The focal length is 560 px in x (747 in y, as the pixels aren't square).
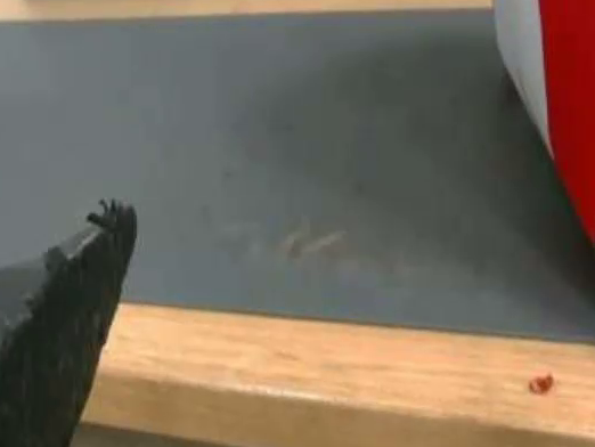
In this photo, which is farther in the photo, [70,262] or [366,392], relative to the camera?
[366,392]

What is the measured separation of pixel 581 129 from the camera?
8.50 inches

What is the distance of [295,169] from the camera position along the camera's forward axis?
33.0cm

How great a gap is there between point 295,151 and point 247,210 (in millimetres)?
59

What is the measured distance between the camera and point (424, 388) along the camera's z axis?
20.7cm

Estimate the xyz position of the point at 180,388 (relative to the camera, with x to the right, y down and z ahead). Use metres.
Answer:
(-0.047, 0.049, 0.225)

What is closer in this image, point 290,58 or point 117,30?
point 290,58

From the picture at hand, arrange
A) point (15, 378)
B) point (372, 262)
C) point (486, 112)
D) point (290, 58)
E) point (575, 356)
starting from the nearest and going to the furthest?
point (15, 378) → point (575, 356) → point (372, 262) → point (486, 112) → point (290, 58)

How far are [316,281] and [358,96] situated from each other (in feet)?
0.580

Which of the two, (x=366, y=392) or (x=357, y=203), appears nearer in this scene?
(x=366, y=392)

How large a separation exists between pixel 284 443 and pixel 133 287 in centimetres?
9.5

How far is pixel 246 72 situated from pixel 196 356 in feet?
0.876

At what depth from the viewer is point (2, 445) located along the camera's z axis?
0.080m

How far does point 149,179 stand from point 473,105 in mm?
217

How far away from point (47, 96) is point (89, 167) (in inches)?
5.38

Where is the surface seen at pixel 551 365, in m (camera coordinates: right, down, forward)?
(0.097, 0.041, 0.207)

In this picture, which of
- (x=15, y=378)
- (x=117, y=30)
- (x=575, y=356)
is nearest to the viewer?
(x=15, y=378)

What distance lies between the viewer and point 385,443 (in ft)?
0.683

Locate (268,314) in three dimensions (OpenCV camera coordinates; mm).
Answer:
(-12, 30, 244)

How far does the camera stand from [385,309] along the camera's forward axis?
23.8 cm

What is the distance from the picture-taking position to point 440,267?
0.253 metres

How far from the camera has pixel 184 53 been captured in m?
0.514

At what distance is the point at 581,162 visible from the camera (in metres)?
0.220
